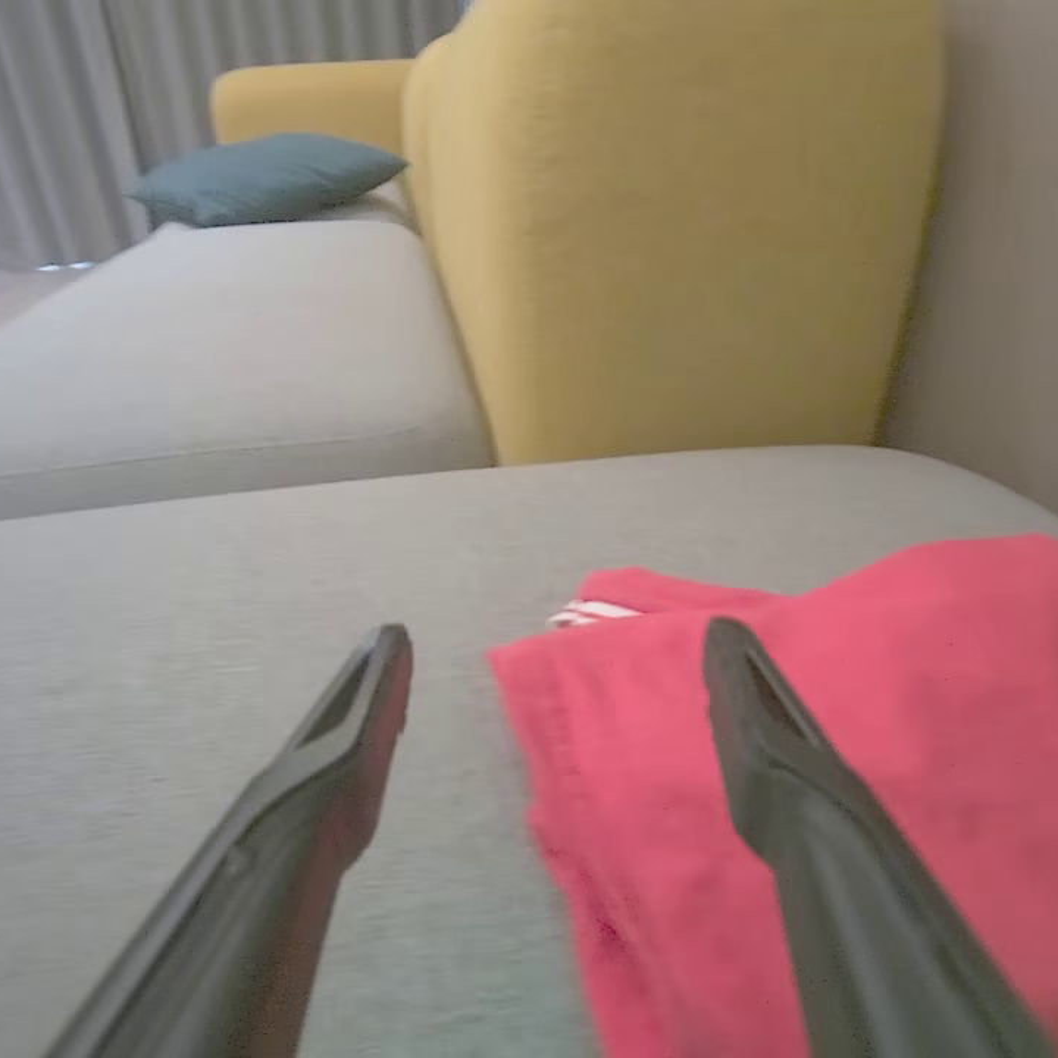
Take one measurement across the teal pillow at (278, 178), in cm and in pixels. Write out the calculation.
Actual size ≈ 57.3 cm
Edges: (139, 201), (400, 158)
Size in the image = √((400 - 139)² + (201 - 158)²) = 265 px
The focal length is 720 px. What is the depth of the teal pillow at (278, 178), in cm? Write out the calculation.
Distance from the camera = focal length × actual size / size in the image = 720 × 57.3 / 265 = 155.7 cm
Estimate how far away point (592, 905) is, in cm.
16.9
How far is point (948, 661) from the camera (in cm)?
19.6
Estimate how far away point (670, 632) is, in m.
0.227
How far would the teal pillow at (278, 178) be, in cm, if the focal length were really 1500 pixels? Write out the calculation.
Distance from the camera = focal length × actual size / size in the image = 1500 × 57.3 / 265 = 324.3 cm
